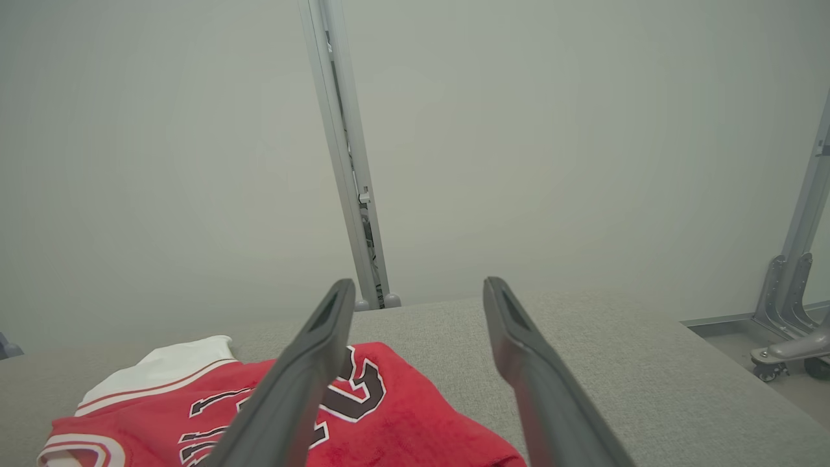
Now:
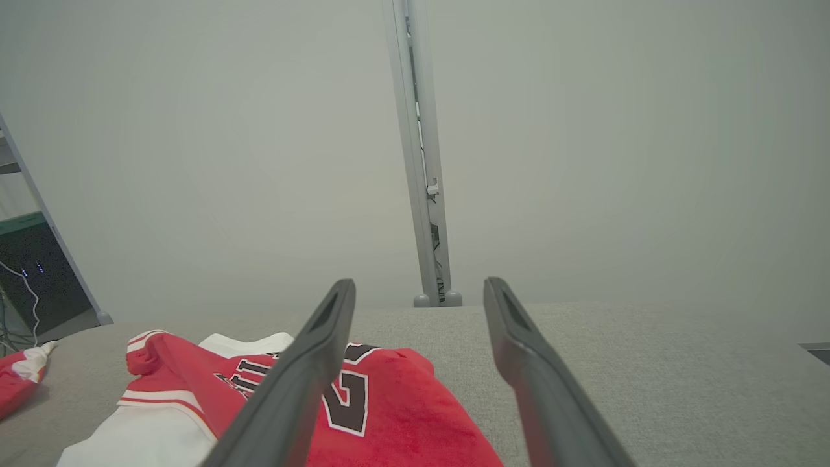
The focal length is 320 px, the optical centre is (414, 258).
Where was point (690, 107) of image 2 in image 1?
[586, 117]
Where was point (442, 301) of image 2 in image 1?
[382, 305]
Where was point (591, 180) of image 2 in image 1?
[508, 184]
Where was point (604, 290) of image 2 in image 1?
[527, 283]
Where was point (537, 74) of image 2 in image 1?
[452, 88]
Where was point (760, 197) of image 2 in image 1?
[649, 194]
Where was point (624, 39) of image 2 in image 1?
[526, 57]
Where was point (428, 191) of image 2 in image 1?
[360, 199]
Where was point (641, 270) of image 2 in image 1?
[557, 263]
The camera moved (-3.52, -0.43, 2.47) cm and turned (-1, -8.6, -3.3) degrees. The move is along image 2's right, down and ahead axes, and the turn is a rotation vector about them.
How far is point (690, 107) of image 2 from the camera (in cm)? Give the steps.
Same point in image 1: (586, 117)
Lens distortion: too large to triangulate
Depth by eye ≈ 53.5 cm
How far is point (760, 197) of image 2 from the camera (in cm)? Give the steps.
Same point in image 1: (649, 194)
Lens distortion: too large to triangulate
Depth by eye ≈ 56.5 cm
